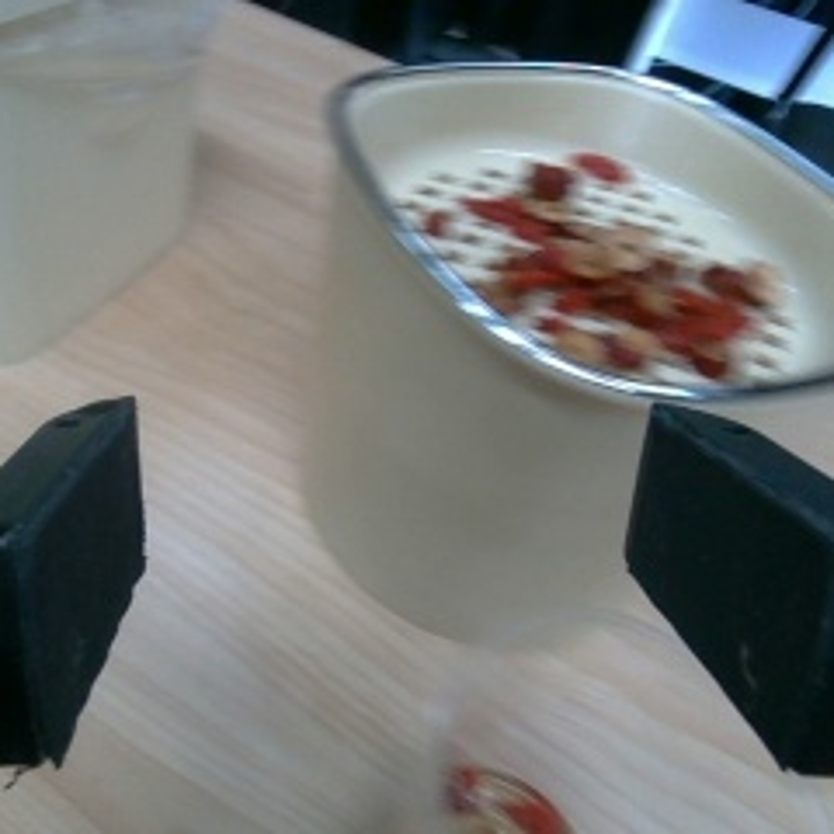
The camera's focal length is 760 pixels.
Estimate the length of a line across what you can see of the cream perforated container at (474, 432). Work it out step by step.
Actual size ≈ 18.0 cm
Opposite edges: (302, 473), (756, 129)
Size in pixels = √((756 - 302)² + (473 - 129)²) = 570 px
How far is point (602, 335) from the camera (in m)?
0.19
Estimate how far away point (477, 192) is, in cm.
23.2
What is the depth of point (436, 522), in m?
0.20
